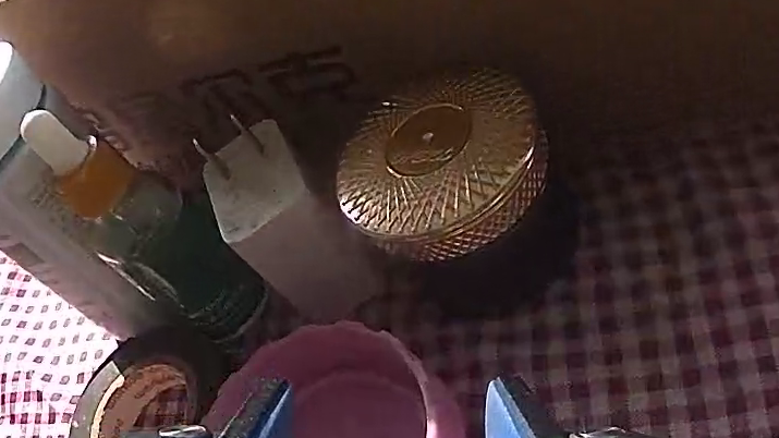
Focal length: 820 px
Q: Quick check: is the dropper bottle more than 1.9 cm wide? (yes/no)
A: Yes.
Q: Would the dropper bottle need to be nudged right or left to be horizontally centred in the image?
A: right
